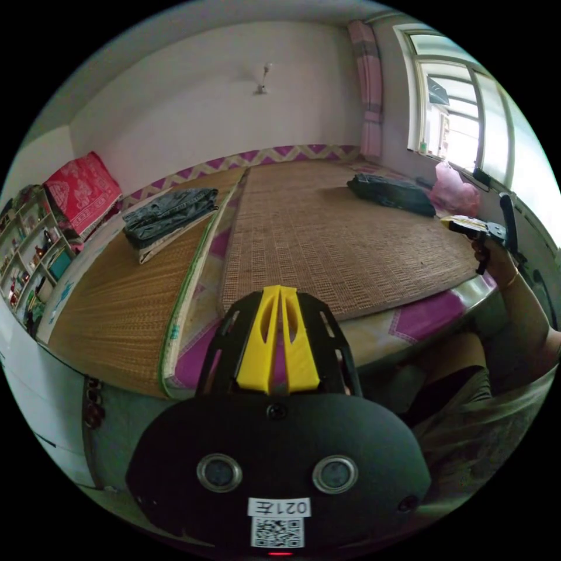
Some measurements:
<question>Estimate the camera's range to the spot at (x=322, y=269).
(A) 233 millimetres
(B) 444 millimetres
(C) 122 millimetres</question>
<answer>B</answer>
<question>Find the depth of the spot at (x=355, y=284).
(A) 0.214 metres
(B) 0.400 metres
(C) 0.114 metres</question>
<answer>B</answer>
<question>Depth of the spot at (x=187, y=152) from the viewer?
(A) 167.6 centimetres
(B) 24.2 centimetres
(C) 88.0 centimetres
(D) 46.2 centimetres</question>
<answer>A</answer>
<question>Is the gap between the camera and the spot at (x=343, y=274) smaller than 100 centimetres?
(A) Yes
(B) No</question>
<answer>A</answer>
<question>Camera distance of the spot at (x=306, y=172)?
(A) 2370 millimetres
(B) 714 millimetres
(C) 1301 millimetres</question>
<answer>C</answer>
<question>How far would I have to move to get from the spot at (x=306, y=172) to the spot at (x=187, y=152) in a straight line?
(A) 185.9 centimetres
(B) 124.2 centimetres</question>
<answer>A</answer>
